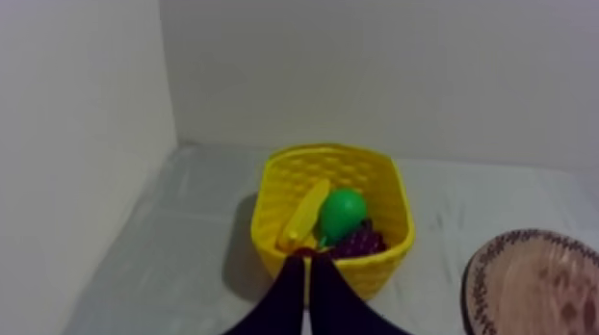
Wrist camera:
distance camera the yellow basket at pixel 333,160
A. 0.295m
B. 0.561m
B. 0.561m
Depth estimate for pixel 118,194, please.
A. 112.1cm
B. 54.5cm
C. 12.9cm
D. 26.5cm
B. 54.5cm
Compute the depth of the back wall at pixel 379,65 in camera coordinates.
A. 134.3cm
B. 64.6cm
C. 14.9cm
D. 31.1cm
B. 64.6cm
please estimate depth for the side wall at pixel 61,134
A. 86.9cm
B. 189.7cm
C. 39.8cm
C. 39.8cm
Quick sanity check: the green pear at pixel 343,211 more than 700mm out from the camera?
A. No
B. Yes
A. No
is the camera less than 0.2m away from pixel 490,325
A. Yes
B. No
B. No
